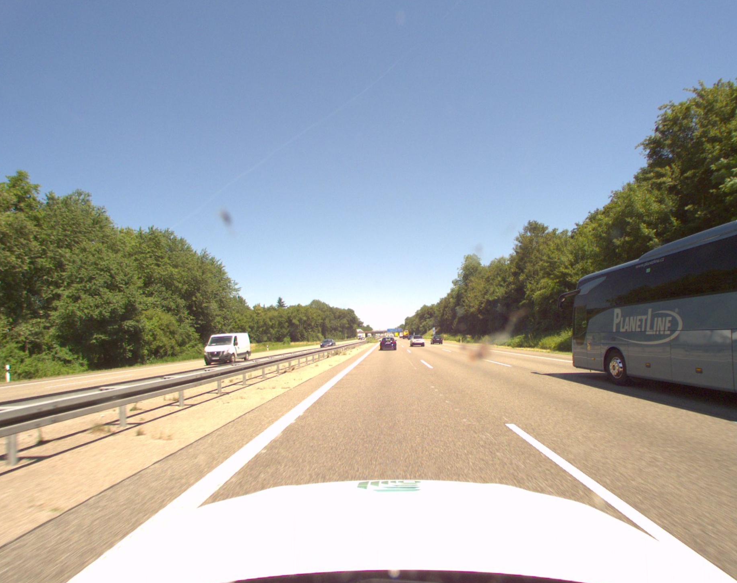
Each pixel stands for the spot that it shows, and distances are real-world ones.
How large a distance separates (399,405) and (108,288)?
38.6 metres

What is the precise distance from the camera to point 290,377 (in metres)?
15.5

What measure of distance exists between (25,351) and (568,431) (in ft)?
142

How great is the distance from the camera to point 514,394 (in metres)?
9.72

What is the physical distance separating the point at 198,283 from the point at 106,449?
56.8 meters

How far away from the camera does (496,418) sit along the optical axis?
6.91 m

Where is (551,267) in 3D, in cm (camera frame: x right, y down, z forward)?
(1837, -231, 3877)

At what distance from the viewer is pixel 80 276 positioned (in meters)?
36.2

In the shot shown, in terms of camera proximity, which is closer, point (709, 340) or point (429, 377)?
point (709, 340)

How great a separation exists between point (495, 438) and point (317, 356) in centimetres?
2285

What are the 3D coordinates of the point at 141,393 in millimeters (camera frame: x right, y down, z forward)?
(-4087, 1838, 7097)

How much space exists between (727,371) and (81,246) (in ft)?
146

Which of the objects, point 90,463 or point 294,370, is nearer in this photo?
point 90,463

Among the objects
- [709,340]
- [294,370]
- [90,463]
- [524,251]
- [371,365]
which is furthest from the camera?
[524,251]

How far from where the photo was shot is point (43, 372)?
102 ft

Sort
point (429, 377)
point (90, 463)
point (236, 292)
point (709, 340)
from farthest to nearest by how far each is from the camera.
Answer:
point (236, 292)
point (429, 377)
point (709, 340)
point (90, 463)

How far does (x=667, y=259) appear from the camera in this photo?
8992 millimetres

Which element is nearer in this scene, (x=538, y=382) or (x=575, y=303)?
(x=538, y=382)

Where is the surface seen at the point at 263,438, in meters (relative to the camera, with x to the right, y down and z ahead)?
(-1.63, 2.27, 5.96)

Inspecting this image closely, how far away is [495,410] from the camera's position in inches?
300

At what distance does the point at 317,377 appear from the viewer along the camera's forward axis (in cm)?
1537

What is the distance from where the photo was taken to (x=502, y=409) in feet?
25.5

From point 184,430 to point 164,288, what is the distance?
4711 cm
